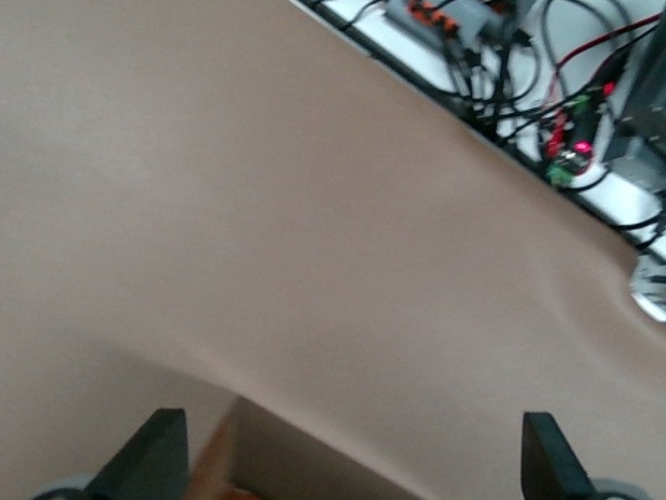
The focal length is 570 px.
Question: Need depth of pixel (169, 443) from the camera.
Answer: 5.8in

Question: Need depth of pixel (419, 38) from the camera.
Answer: 22.6in

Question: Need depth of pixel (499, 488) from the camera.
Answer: 23.4in

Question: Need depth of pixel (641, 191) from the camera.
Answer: 23.8in

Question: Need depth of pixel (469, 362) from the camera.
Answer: 23.3in

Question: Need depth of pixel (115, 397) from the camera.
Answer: 21.5in

